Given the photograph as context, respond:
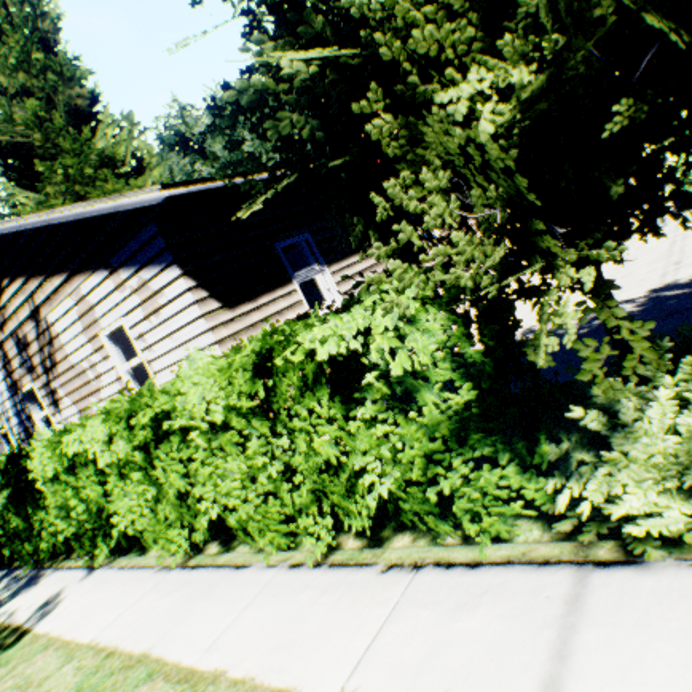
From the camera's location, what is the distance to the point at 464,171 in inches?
95.2

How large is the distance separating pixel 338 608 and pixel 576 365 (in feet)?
14.4

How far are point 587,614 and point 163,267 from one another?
279 inches

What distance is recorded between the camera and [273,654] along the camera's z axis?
414 centimetres

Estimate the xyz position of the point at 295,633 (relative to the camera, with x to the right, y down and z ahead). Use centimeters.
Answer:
(-38, 222, 424)

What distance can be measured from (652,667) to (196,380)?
432 cm

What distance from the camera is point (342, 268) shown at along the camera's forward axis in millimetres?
10489

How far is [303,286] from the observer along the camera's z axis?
20080 mm

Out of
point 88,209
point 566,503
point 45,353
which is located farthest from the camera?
point 45,353

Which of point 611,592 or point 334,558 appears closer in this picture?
point 611,592

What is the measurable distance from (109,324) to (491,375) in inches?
314

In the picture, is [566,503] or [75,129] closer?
[566,503]

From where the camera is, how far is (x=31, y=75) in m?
18.4

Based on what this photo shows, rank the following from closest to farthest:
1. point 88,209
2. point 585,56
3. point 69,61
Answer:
point 585,56 < point 88,209 < point 69,61

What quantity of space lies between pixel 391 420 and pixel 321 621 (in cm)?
165

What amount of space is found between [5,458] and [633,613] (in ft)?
35.7

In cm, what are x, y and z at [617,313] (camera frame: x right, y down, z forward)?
(148, -19, 272)

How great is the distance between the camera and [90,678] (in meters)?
5.25

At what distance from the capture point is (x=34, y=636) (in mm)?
7057

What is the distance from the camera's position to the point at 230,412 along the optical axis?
17.7 feet

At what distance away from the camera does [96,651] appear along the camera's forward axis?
573 centimetres

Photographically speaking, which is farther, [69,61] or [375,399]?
[69,61]

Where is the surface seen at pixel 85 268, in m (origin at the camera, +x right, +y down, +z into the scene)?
(-4.69, -1.44, 9.31)
